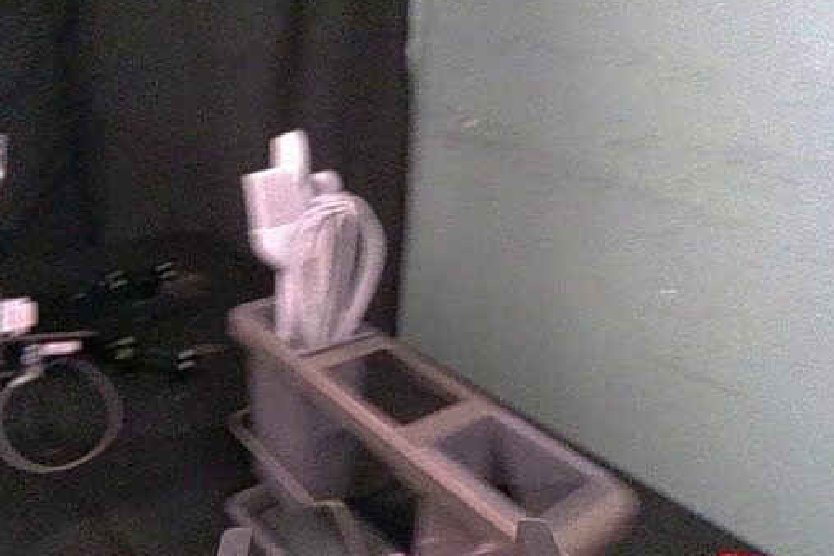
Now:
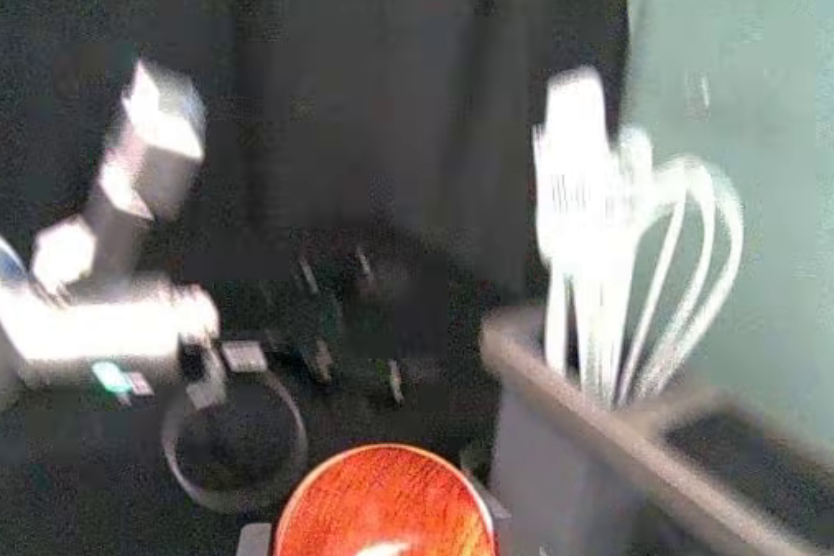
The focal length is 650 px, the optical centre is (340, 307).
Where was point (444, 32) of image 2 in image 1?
[256, 64]
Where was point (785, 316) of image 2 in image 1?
[535, 301]
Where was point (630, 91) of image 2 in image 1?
[413, 115]
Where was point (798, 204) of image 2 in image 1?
[537, 212]
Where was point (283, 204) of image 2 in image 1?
[116, 216]
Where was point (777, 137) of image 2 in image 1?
[519, 158]
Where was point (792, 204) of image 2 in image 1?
[533, 212]
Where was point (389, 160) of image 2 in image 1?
[213, 175]
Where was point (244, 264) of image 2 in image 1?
[78, 271]
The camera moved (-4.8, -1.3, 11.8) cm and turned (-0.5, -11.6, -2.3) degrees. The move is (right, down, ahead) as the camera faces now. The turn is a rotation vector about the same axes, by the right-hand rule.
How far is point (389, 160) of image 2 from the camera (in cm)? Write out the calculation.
Match in image 1: (213, 175)
Lens distortion: small
With the camera's turn undone = (213, 175) rotated by (0.5, 11.6, 2.3) degrees = (351, 169)
Shift in x = 351 - 389 = -38 px
Pixels from centre = 351 - 340 = 11 px
Depth = (focal length * move right - pixels from centre * move ahead) / shift = (650 * (-4.8) - 11 * 11.8) / (-38) = (-3120 - 129.8) / (-38) = -3249.8 / (-38) = 85.5 cm
